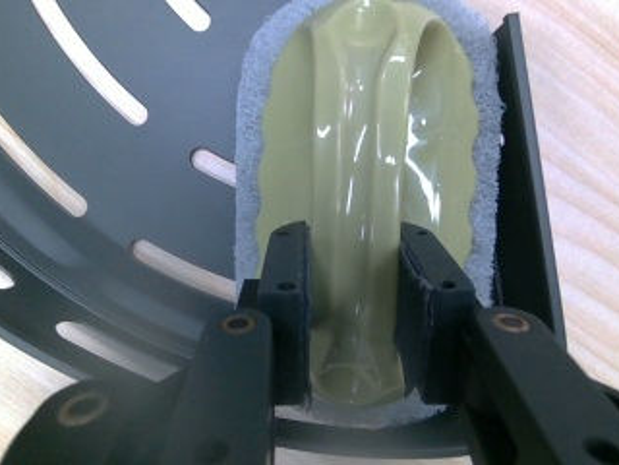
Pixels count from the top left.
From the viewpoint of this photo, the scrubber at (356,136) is 0.089m away.
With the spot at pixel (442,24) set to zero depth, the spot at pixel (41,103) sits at 0.055m.
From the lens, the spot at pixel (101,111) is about 0.151m away.
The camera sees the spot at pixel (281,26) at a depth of 0.128m.
